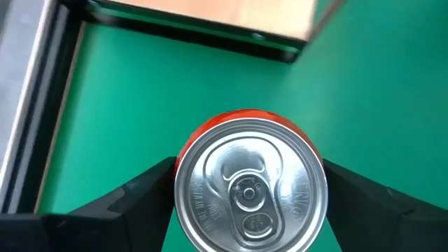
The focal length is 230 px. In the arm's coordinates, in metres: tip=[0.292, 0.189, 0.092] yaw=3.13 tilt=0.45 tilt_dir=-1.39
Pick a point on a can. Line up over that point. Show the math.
Can: at (250, 192)
Going straight down, the gripper lands at: (246, 167)
Gap right in the image: about 0.001 m
Gap up in the image: about -0.007 m
Image right, in the arm's axes = (cos(yaw), sin(yaw)) = (cos(3.13), sin(3.13)) = (-1.000, 0.012)
Image up, in the arm's axes = (-sin(yaw), cos(yaw)) = (-0.012, -1.000)
Move = gap right * image right + gap up * image up = 0.001 * (-1.000, 0.012) + (-0.007) * (-0.012, -1.000) = (-0.001, 0.007) m
Target = tip + move = (0.292, 0.189) + (-0.001, 0.007) = (0.291, 0.196) m
Length of the move = sqrt((-0.001)^2 + 0.007^2) = 0.007 m
Lined up to begin with (within 0.02 m)? 0.007 < 0.02, so yes
